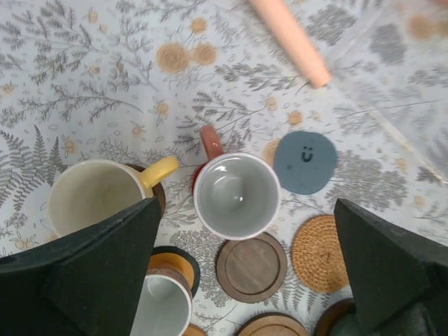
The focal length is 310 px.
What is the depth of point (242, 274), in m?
0.381
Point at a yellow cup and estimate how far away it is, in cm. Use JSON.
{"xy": [91, 196], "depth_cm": 32.9}
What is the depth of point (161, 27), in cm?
38.9
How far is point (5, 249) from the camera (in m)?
0.346
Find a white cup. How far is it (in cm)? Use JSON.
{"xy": [235, 194], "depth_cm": 39.0}
